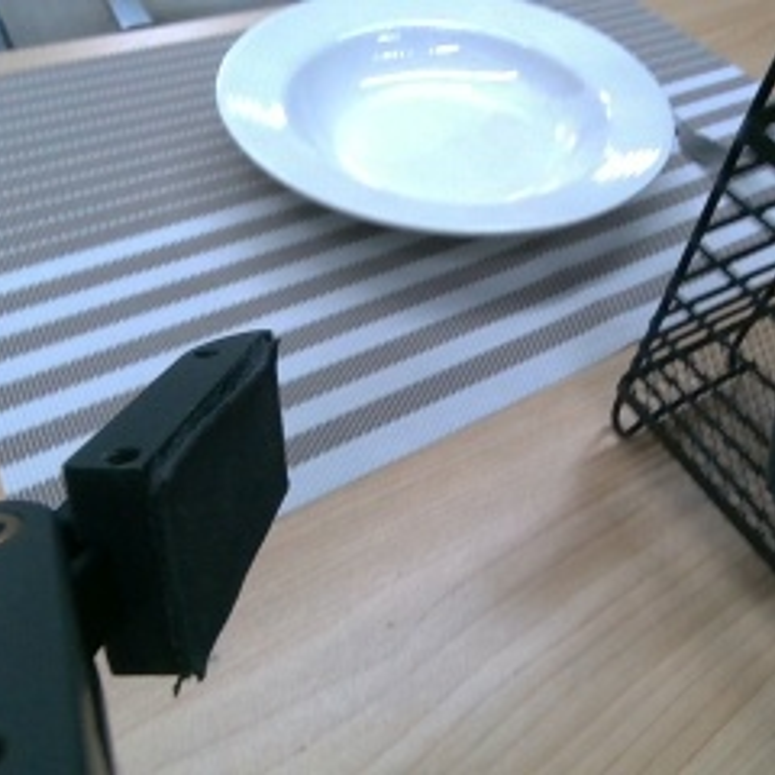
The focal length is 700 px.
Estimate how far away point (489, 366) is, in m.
0.270
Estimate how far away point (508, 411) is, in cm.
25.8
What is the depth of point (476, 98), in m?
0.376
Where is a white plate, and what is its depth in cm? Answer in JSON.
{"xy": [453, 117], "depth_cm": 36.4}
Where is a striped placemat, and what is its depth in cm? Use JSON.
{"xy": [124, 250], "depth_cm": 28.8}
